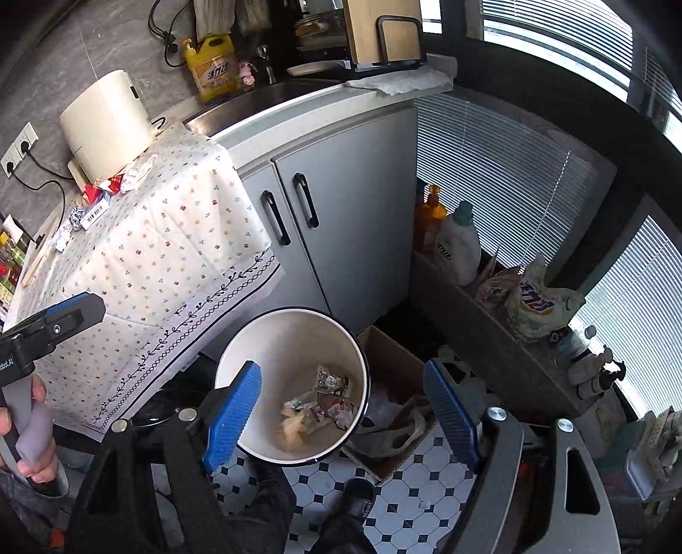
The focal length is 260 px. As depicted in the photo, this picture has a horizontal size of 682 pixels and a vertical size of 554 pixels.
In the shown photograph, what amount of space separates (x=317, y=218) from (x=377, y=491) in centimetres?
94.6

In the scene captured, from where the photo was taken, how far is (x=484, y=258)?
0.704 metres

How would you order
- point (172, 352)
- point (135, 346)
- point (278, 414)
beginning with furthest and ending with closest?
point (278, 414), point (172, 352), point (135, 346)

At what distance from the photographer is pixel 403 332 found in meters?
1.039

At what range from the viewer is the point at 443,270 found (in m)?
0.766

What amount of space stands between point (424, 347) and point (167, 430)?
1.038 metres

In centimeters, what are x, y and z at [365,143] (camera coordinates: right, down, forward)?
(4.5, -27.6, 42.9)

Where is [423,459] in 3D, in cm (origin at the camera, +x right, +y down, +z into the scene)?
(31.0, 62.8, 80.6)

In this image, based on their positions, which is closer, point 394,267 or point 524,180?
point 524,180

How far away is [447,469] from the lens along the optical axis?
0.765m

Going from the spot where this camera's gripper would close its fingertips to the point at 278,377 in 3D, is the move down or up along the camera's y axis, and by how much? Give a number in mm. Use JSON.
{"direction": "down", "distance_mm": 143}

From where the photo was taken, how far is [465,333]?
839mm

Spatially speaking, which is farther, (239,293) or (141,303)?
(239,293)

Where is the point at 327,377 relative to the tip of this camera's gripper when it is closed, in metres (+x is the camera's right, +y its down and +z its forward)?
(-0.030, 0.148, 0.414)

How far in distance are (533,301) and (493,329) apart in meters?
0.194

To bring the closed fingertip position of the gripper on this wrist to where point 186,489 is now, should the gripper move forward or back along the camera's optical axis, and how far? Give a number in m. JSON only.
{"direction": "back", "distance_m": 0.086}

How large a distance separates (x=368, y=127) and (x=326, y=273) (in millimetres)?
351

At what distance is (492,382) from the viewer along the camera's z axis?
84.0 centimetres

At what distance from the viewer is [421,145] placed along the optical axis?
0.668m

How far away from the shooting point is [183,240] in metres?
0.320

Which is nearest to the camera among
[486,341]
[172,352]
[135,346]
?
[135,346]

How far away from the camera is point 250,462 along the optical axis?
0.874 meters

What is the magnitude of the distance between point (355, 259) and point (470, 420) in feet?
1.997

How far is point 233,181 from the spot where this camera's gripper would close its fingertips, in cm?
30.0

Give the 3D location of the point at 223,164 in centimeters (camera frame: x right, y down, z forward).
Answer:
(-15.4, -16.9, 29.3)

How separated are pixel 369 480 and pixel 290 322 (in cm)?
77.3

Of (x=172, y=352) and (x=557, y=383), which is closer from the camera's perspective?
(x=172, y=352)
